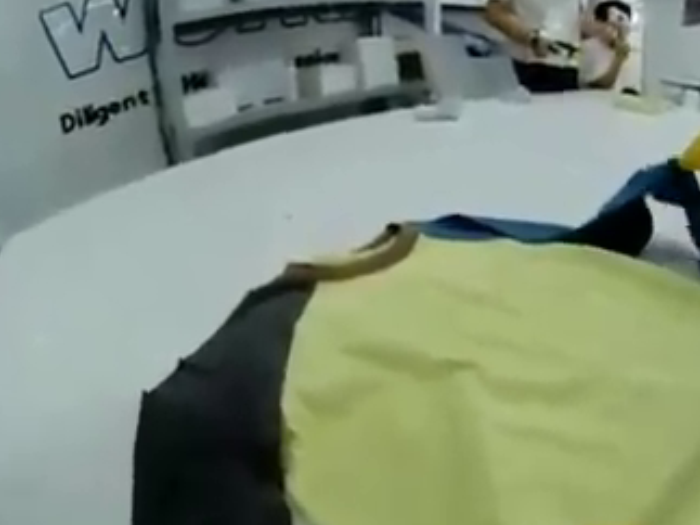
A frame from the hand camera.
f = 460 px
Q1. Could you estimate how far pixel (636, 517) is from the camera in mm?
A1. Around 157 mm.

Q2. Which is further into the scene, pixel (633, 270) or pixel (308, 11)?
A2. Pixel (308, 11).

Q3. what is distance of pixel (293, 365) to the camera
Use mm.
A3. Around 296 mm.

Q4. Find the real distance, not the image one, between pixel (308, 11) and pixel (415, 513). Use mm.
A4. Around 3082 mm.

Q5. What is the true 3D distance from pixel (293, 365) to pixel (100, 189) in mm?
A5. Around 2499 mm.

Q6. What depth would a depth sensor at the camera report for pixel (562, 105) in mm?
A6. Around 1317 mm.

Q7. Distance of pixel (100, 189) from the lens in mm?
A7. Around 2315 mm.

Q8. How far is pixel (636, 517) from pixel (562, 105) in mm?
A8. Around 1430 mm.

